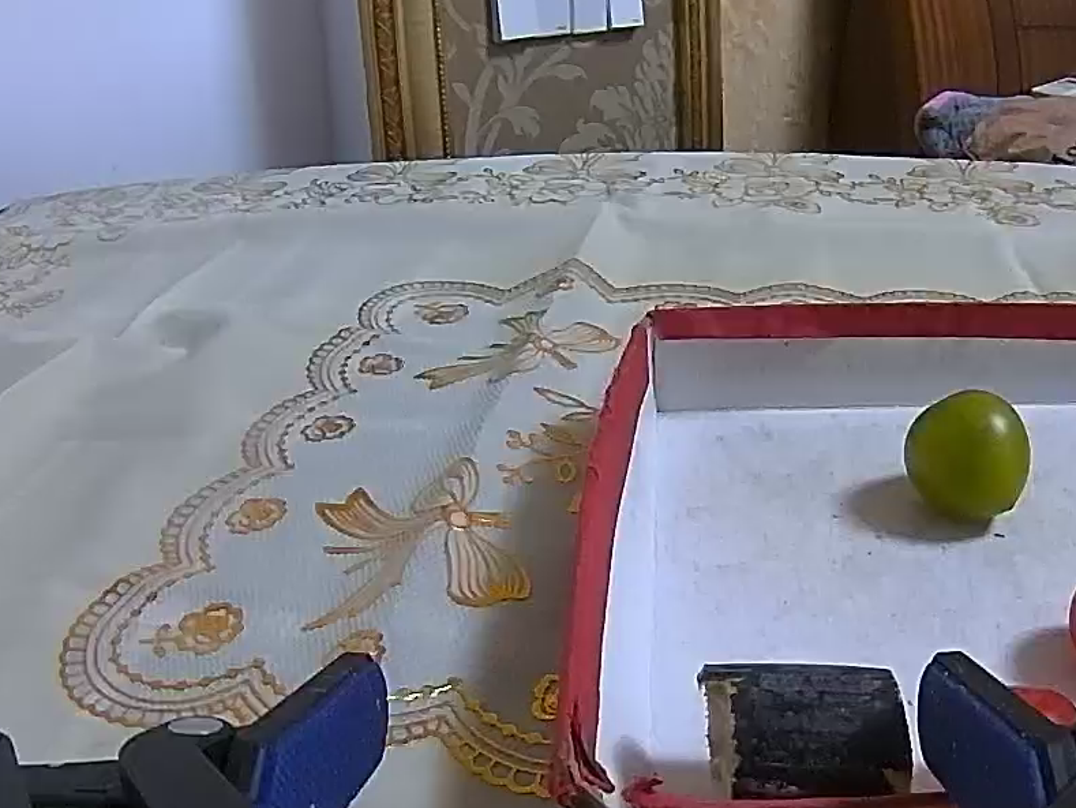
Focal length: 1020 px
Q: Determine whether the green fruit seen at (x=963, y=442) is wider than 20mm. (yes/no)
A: yes
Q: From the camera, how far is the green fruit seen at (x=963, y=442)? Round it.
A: Roughly 0.26m from the viewpoint.
